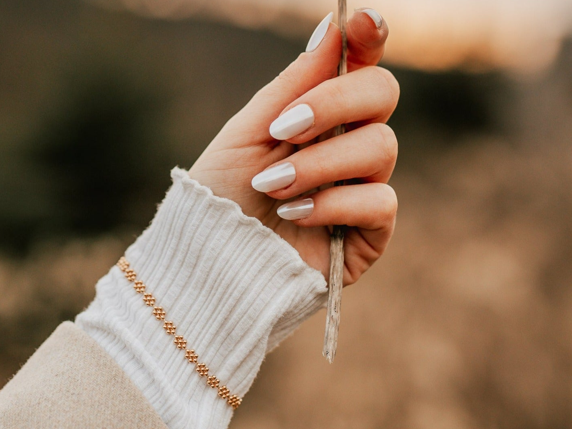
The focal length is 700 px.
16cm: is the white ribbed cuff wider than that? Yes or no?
No.
